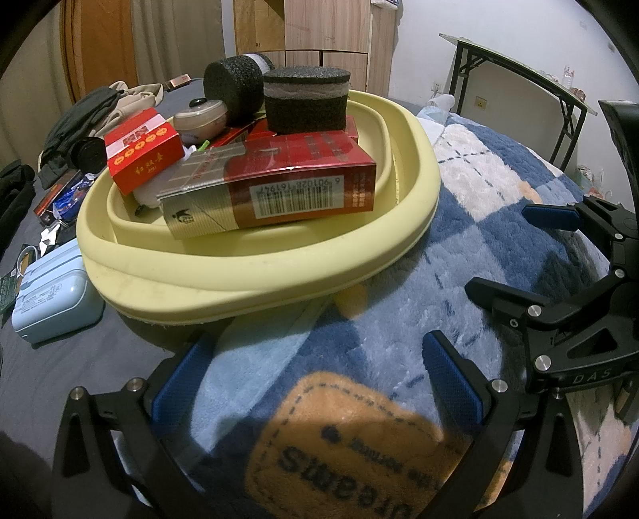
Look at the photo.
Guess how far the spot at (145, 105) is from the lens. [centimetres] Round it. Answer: The depth is 30 cm.
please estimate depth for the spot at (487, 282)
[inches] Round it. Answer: Around 4 in.
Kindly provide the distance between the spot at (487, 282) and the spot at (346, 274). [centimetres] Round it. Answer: About 8 cm apart.
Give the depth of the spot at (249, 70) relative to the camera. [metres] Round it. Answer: About 0.13 m.
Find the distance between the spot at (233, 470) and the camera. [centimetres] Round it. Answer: Close to 7 cm.
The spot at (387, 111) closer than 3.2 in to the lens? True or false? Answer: False.
